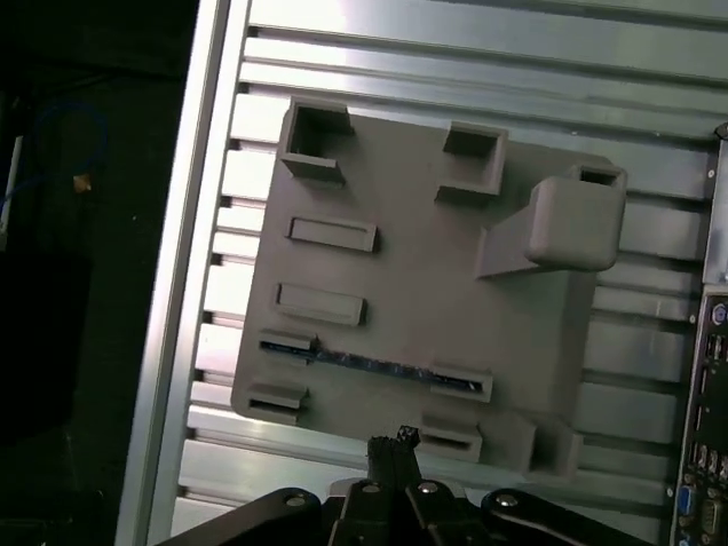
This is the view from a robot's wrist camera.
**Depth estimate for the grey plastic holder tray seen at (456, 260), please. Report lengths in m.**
0.290

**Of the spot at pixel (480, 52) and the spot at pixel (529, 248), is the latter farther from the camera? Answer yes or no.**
no

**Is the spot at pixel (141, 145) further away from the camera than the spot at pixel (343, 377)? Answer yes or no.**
yes

